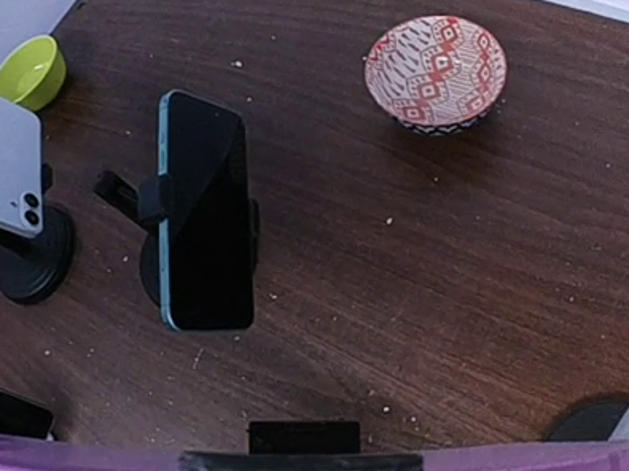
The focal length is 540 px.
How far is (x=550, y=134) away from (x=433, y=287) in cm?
17.0

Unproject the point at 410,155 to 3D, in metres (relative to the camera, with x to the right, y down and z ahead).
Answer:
(0.083, -0.069, 0.460)

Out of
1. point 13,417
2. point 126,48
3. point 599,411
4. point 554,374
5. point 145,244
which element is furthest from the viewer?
point 126,48

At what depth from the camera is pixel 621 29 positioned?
0.452 metres

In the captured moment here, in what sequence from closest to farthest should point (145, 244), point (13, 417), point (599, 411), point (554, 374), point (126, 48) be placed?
point (599, 411)
point (554, 374)
point (13, 417)
point (145, 244)
point (126, 48)

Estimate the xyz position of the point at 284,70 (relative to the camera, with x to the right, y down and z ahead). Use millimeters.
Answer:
(-30, -169, 537)

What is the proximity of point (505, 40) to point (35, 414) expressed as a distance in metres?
0.561

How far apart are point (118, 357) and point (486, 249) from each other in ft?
1.087

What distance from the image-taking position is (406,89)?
470 millimetres

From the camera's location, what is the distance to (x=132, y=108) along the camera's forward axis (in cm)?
57.8

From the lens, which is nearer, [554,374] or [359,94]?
[554,374]

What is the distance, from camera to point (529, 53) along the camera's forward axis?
46.9 cm

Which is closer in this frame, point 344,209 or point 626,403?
point 626,403

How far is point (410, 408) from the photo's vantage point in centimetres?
37.9

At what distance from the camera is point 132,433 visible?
1.399ft

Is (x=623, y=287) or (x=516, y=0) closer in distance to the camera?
(x=623, y=287)

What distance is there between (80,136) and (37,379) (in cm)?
28.4

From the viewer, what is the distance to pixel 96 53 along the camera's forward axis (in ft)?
2.115

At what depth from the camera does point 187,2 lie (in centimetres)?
63.1

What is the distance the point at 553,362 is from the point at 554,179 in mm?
150

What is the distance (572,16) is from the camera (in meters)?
0.471

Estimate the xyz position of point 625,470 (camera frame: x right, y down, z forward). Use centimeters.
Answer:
(4.8, 3.6, 6.8)

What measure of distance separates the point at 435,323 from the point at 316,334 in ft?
0.307
